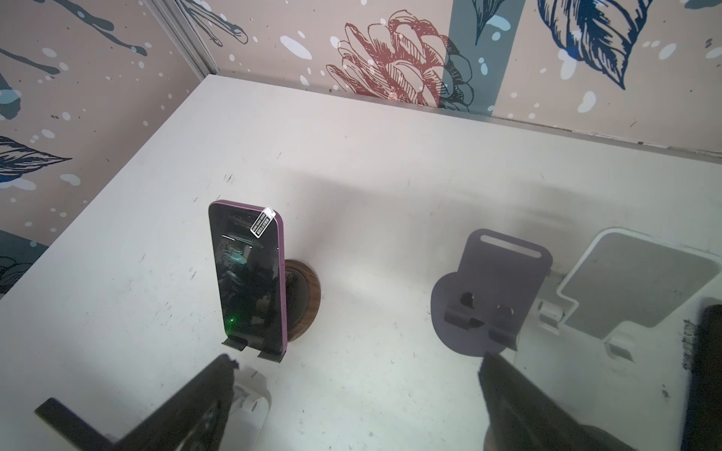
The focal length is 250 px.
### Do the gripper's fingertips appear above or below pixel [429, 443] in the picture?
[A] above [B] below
[A] above

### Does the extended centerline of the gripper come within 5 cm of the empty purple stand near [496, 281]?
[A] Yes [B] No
[B] No

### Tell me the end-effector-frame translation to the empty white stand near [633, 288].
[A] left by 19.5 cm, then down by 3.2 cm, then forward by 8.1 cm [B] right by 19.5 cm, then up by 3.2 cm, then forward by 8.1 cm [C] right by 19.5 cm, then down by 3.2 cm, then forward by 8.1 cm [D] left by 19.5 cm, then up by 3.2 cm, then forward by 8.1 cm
[C] right by 19.5 cm, then down by 3.2 cm, then forward by 8.1 cm

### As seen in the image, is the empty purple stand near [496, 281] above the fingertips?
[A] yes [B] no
[A] yes

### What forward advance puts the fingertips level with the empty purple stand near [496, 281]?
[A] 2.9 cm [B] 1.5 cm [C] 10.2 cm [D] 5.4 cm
[C] 10.2 cm

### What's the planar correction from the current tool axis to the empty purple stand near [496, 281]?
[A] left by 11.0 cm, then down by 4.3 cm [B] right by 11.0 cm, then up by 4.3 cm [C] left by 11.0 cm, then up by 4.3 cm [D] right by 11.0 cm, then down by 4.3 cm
[D] right by 11.0 cm, then down by 4.3 cm

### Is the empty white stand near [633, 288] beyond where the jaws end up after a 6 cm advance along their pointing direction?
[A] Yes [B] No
[A] Yes

